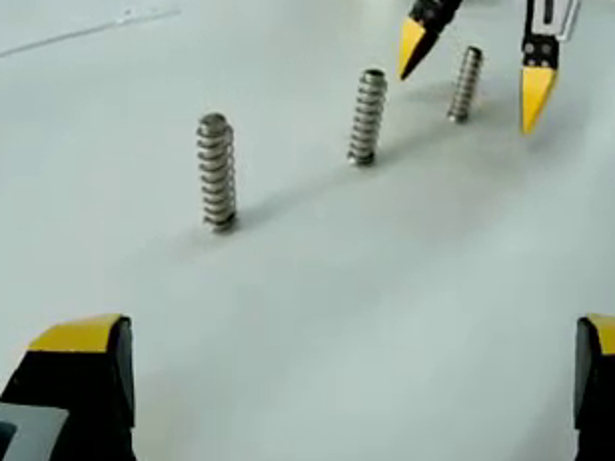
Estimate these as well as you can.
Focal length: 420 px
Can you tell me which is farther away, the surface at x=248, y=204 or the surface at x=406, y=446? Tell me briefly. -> The surface at x=248, y=204, by depth.
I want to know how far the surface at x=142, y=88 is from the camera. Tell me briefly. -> 0.309 m, roughly.
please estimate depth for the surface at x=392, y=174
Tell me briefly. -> The camera is 0.248 m from the surface at x=392, y=174.
